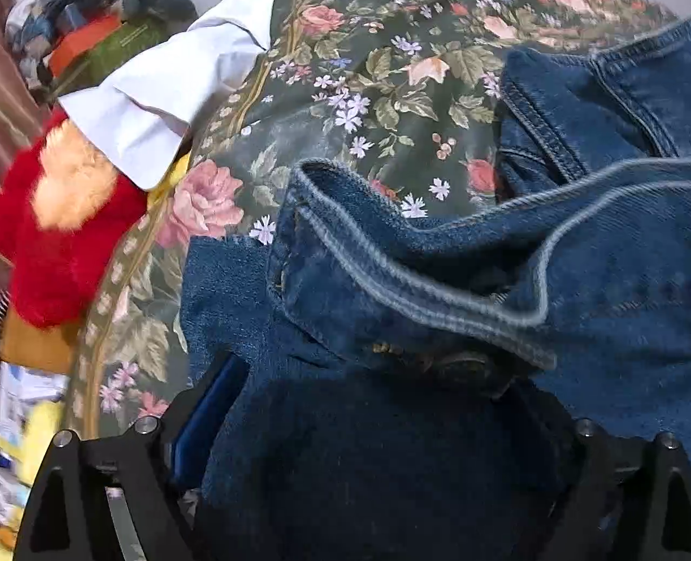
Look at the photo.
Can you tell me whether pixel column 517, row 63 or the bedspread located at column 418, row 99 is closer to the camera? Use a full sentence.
Looking at pixel column 517, row 63 and the bedspread located at column 418, row 99, what sits nearer the lens is pixel column 517, row 63.
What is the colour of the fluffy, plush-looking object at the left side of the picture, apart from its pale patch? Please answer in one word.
Red
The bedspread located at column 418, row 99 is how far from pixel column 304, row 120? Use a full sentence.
The real-world distance between pixel column 304, row 120 and the bedspread located at column 418, row 99 is approximately 6.7 centimetres.
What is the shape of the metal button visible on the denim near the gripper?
The button is round.
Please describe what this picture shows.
A gripper is positioned over blue denim clothing on a dark green floral-patterned covering, with a white item, a red plush-looking object and assorted clutter at the left.
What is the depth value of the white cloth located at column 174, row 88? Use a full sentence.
From the lens, the white cloth located at column 174, row 88 is about 27.2 centimetres away.
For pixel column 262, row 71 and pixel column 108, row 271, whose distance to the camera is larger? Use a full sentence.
Seen from the camera, of pixel column 262, row 71 and pixel column 108, row 271 the further one is pixel column 262, row 71.
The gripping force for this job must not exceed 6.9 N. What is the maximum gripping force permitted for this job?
The maximum permitted gripping force is 6.9 N.
